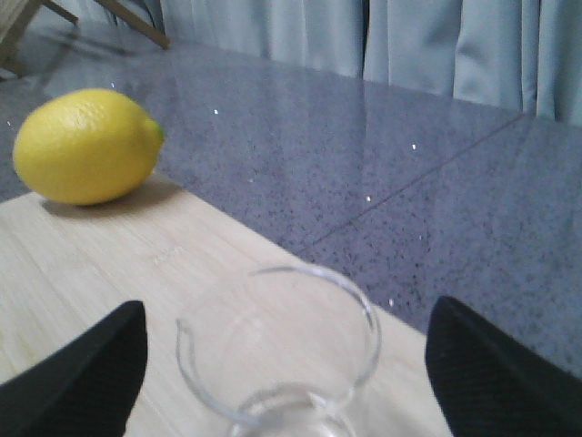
Query: Is the lemon small enough across to fit a 200 mm opening?
(A) Yes
(B) No
Result: A
